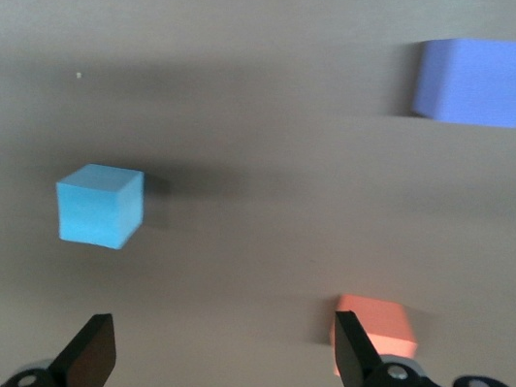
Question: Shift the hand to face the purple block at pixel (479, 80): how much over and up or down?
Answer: 0.177 m right; 0.120 m up

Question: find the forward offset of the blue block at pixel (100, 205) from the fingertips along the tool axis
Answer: 0.183 m

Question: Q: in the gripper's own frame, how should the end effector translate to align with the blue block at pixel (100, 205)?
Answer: 0.124 m left; 0.019 m up

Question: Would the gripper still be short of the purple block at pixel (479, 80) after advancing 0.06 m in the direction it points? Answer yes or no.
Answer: yes

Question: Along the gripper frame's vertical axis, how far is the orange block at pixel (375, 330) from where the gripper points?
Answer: 0.109 m down

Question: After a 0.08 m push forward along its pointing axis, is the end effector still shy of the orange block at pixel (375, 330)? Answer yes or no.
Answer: yes

